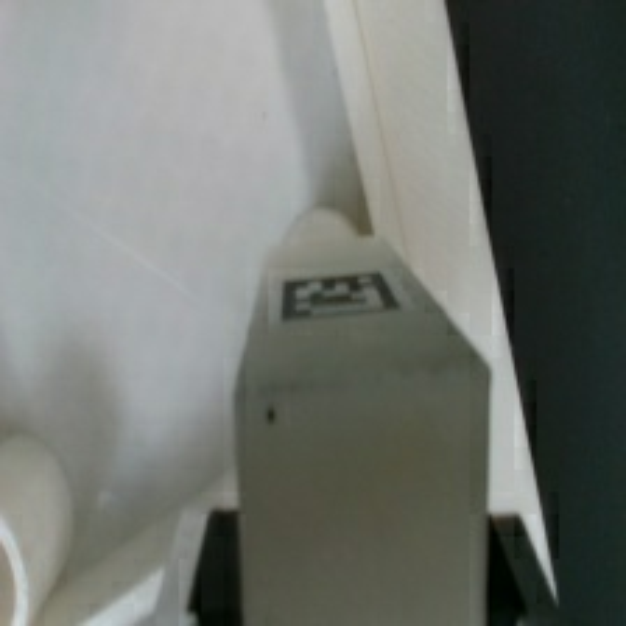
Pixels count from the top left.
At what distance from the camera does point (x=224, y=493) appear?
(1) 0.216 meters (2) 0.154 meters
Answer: (2)
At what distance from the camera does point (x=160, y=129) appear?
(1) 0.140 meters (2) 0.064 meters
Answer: (1)
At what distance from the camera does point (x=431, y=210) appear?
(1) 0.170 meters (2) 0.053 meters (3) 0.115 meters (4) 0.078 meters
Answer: (3)
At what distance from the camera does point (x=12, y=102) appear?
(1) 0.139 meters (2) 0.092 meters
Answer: (1)
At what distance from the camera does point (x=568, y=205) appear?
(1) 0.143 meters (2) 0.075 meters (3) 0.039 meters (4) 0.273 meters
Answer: (1)
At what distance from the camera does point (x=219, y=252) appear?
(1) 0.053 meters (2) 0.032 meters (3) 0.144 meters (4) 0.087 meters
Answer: (3)
